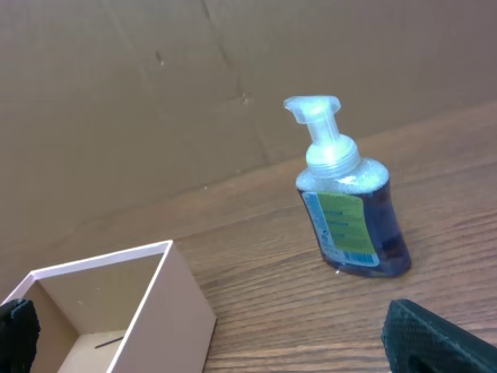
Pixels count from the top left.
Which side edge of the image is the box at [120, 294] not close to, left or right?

Right.

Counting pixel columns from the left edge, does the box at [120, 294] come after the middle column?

No.

